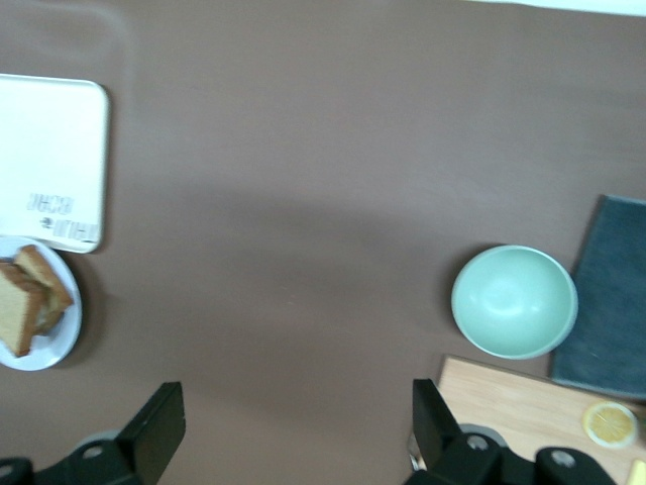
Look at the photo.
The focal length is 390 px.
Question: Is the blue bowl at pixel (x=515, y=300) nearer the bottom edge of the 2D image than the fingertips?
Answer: No.

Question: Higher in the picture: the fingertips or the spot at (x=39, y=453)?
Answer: The fingertips.

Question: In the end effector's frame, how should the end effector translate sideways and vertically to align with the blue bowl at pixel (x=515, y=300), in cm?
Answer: Right by 25.2 cm and down by 4.9 cm.

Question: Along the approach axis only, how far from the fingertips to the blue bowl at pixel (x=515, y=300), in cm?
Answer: 31.8 cm.

